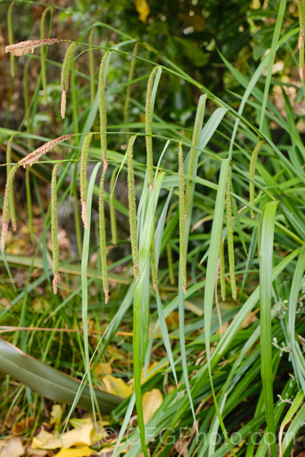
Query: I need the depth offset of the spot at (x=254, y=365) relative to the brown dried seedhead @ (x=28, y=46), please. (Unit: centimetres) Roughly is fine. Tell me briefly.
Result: It's 21cm farther away.
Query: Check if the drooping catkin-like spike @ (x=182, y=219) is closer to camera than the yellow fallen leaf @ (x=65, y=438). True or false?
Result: True
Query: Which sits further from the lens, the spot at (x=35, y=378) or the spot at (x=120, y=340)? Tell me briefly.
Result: The spot at (x=120, y=340), by depth.
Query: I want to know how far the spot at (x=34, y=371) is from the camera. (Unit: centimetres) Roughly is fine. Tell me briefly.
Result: 80cm.
